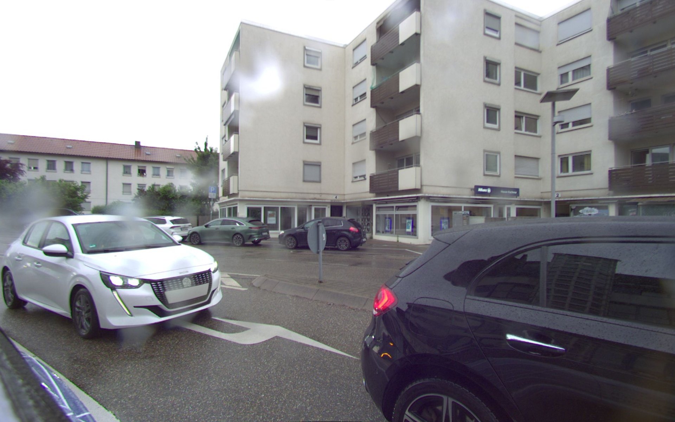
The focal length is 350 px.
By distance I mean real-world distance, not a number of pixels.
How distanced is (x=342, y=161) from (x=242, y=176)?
778 centimetres

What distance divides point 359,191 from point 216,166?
18.7 metres

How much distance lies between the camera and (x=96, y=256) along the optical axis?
4.30 metres

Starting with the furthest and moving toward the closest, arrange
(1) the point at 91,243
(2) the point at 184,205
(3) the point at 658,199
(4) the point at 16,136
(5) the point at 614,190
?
(4) the point at 16,136, (2) the point at 184,205, (5) the point at 614,190, (3) the point at 658,199, (1) the point at 91,243

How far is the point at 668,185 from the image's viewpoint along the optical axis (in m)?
17.1

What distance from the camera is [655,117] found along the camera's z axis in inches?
704

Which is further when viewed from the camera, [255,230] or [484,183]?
[484,183]

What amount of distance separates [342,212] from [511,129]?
12.7m

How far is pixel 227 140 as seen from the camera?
27893 mm

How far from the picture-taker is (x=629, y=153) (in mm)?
20097

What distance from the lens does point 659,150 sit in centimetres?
2175

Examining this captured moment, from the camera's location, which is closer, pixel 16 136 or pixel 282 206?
pixel 282 206

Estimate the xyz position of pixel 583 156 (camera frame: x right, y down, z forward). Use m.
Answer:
(17.89, -3.67, 24.96)

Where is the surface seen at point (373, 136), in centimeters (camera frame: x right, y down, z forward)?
(267, -463, 2296)

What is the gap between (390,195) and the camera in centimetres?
2162

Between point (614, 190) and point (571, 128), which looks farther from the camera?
point (571, 128)

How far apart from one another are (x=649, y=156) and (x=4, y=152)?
6415 cm

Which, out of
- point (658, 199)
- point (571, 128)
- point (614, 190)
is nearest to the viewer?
point (658, 199)

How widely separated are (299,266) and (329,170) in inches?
662

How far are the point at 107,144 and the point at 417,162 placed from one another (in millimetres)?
51010

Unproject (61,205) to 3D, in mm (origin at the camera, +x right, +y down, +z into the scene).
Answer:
(-24759, -398, 32057)

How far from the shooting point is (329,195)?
87.1 feet

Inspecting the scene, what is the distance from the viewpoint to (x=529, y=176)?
2287 centimetres
